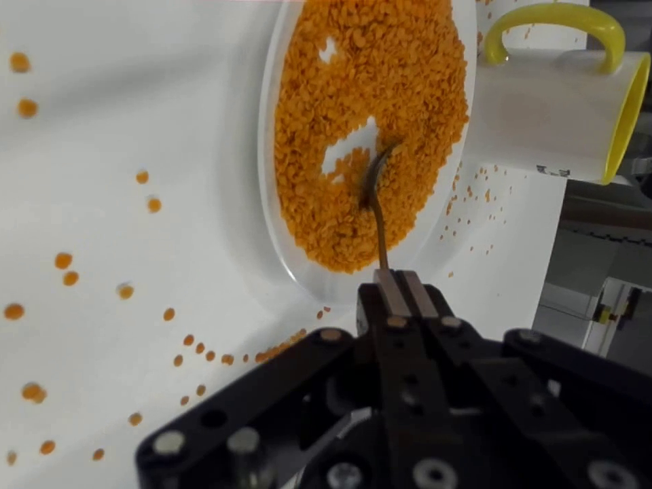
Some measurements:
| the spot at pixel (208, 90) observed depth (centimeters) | 15 |
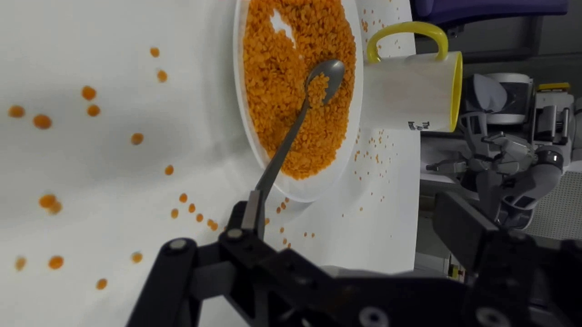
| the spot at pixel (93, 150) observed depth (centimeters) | 11 |
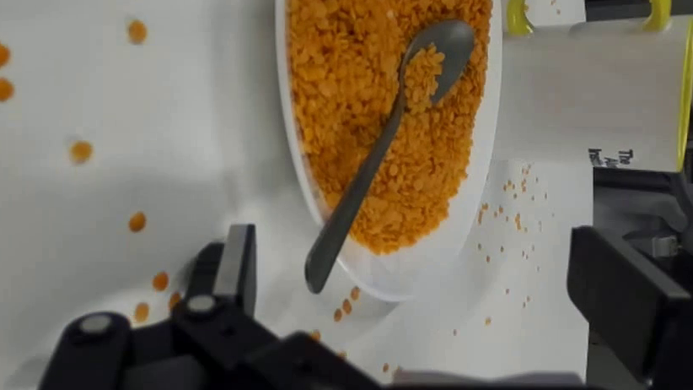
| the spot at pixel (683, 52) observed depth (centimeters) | 28 |
